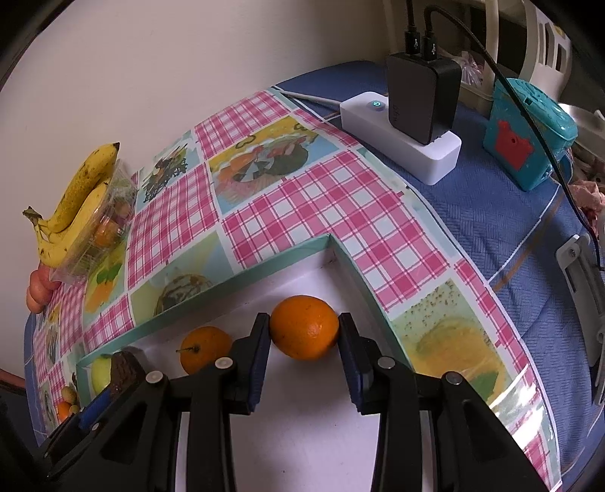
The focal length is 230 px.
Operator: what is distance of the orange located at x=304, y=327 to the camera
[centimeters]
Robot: 10.2
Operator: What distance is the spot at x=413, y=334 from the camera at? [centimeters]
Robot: 11.9
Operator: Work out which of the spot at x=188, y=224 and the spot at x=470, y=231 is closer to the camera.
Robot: spot at x=470, y=231
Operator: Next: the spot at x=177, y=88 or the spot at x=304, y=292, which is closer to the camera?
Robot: spot at x=304, y=292
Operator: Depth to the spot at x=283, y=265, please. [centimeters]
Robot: 13.4
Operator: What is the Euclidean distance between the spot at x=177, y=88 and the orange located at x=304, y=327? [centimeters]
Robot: 37.3
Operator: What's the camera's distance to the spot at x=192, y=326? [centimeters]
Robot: 14.9
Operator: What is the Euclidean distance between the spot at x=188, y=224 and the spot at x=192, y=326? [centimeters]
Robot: 9.3
